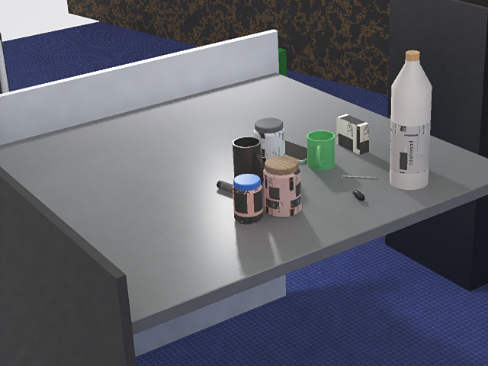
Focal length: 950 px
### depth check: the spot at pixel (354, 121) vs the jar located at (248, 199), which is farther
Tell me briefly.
The more distant is the spot at pixel (354, 121).

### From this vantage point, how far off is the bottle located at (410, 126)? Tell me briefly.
209 cm.

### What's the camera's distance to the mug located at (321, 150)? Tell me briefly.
Somewhere near 225 cm.

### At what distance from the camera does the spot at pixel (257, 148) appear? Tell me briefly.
Depth: 215 cm.

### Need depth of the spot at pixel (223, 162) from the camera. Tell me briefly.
The camera is 234 cm from the spot at pixel (223, 162).

